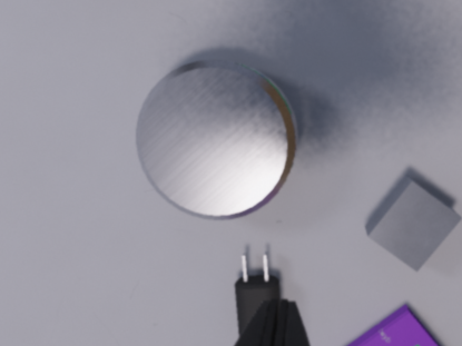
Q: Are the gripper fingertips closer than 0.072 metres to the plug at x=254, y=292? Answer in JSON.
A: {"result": false}
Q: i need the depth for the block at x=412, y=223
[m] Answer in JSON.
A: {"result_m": 0.265}
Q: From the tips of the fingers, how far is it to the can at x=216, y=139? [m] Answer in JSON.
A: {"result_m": 0.116}
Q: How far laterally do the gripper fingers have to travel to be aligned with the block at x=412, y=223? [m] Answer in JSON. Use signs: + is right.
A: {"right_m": 0.066}
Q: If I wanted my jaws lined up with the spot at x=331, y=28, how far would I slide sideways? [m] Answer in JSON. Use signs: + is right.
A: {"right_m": 0.021}
